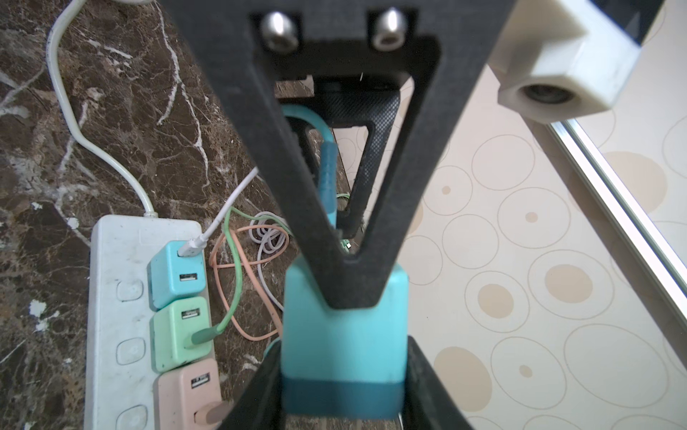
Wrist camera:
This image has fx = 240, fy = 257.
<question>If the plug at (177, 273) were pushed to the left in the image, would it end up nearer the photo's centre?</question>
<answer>no</answer>
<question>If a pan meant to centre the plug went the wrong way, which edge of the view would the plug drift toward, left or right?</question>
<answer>left</answer>
